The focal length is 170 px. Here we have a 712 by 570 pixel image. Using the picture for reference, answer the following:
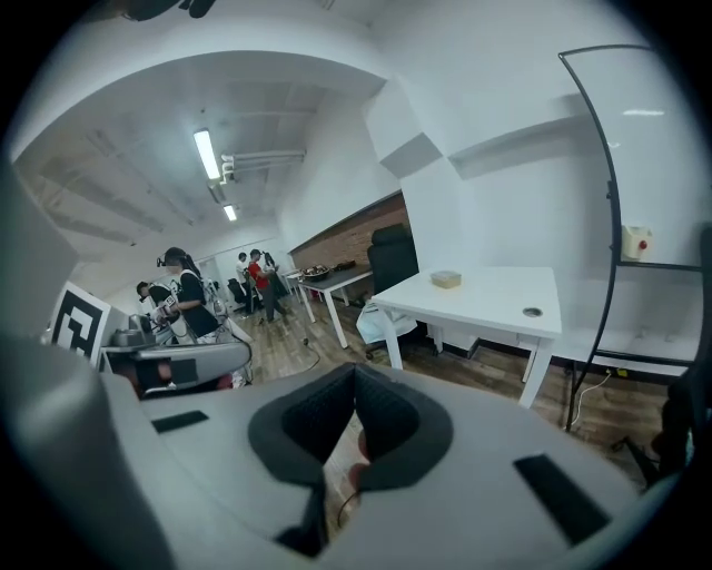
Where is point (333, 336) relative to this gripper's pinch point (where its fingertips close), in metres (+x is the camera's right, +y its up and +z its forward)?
(-0.270, -0.673, 2.051)

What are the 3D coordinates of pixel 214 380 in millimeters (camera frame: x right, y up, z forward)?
(-133, -93, 118)

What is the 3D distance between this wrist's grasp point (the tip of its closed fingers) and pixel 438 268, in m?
1.18

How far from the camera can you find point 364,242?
2166 millimetres

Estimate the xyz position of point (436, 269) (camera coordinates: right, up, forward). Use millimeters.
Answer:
(565, 83, 1082)

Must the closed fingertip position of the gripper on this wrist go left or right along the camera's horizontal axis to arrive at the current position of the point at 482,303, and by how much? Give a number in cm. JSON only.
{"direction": "right", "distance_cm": 47.9}

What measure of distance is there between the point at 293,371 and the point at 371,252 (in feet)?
4.96

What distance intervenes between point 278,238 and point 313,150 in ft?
12.43

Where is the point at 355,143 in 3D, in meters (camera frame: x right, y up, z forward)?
(0.014, 1.430, 1.442)

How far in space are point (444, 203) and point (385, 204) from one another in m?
0.77

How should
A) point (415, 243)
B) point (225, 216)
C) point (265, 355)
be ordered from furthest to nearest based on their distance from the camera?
point (225, 216) → point (265, 355) → point (415, 243)

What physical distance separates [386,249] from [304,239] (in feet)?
8.77

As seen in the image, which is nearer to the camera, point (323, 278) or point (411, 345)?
point (411, 345)

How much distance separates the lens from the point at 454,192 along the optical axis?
868 mm

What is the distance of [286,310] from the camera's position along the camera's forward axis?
12.848 feet

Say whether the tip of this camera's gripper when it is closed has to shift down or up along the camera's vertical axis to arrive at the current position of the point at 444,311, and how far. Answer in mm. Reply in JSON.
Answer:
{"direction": "down", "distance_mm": 54}

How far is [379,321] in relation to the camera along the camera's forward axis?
1.26 metres

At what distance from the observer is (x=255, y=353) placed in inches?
86.52

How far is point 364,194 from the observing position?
163.0 centimetres

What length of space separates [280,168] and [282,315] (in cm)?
331.2

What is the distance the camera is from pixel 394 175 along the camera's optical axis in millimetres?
1140

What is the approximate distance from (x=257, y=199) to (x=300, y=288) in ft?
11.47

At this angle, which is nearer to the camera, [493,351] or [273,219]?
[493,351]

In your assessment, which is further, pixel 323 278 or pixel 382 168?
pixel 323 278

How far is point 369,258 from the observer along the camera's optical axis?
1664 millimetres

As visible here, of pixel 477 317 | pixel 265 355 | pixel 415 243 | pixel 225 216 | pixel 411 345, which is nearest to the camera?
pixel 477 317

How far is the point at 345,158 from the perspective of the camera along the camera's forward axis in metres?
1.65
